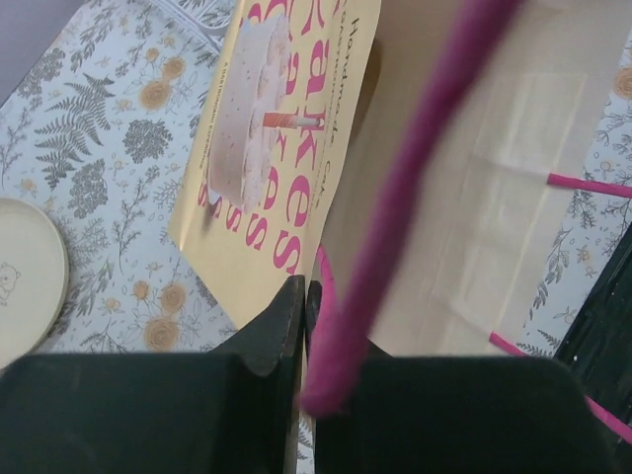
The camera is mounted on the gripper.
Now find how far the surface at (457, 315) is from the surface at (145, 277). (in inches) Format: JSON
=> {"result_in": 13.5}
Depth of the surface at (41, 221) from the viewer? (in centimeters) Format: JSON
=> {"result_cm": 44.5}
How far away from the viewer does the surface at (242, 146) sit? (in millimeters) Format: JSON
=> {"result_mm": 219}
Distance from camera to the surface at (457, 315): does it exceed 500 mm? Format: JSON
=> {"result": false}
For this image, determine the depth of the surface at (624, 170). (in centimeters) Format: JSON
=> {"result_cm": 38.3}
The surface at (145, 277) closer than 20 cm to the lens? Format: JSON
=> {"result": false}
